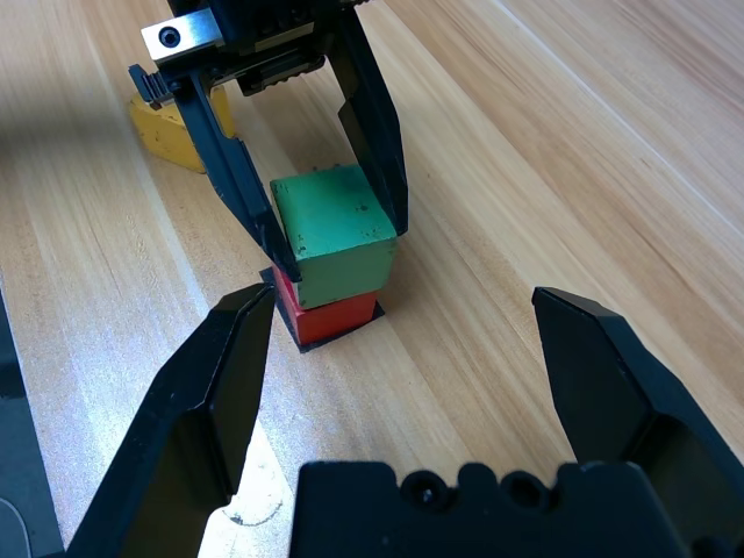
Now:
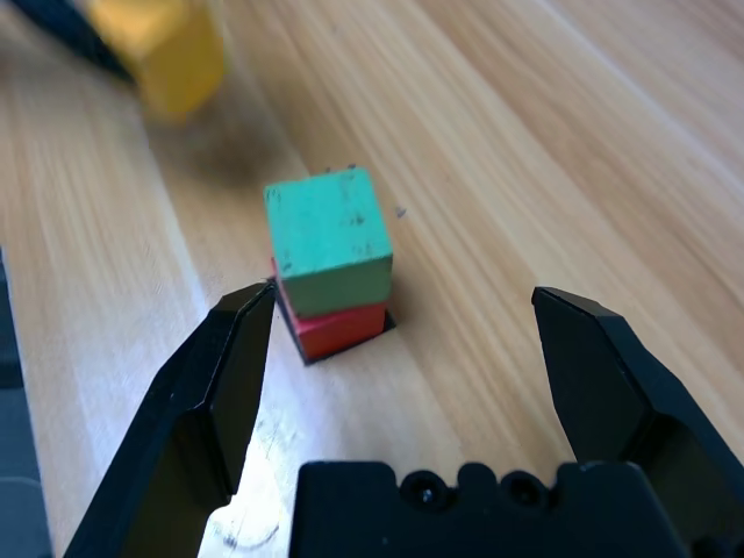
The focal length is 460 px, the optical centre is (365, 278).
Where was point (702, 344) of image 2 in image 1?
[659, 323]
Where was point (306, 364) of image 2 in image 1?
[301, 350]
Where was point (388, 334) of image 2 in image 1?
[378, 321]
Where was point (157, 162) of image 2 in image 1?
[146, 160]
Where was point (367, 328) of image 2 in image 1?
[360, 315]
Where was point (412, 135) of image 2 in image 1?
hidden
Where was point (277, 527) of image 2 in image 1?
[280, 503]
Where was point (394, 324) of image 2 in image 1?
[383, 312]
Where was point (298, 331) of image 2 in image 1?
[295, 318]
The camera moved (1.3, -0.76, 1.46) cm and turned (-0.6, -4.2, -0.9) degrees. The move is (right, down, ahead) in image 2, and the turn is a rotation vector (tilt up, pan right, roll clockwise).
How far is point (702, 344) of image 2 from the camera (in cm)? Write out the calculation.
In image 1: (659, 323)
Lens distortion: small
Corrected for the turn = (659, 323) rotated by (0.6, 4.2, 0.9) degrees = (708, 325)
Parallax in y = 325 - 344 = -19 px
Pixels from centre = 325 - 278 = 47 px
Depth = (focal length × move down - pixels from centre × move ahead) / parallax = (460 × (-0.76) - 47 × 1.46) / (-19) = (-349.6 - 68.62) / (-19) = -418.22 / (-19) = 22.0 cm
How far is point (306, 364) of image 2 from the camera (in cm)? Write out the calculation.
In image 1: (301, 350)
Lens distortion: small
Corrected for the turn = (301, 350) rotated by (0.6, 4.2, 0.9) degrees = (334, 344)
Parallax in x = 334 - 306 = 28 px
Pixels from centre = 334 - 365 = -31 px
Depth = (focal length × move right - pixels from centre × move ahead) / parallax = (460 × 1.3 - (-31) × 1.46) / 28 = (598 - (-45.26)) / 28 = 643.26 / 28 = 23.0 cm
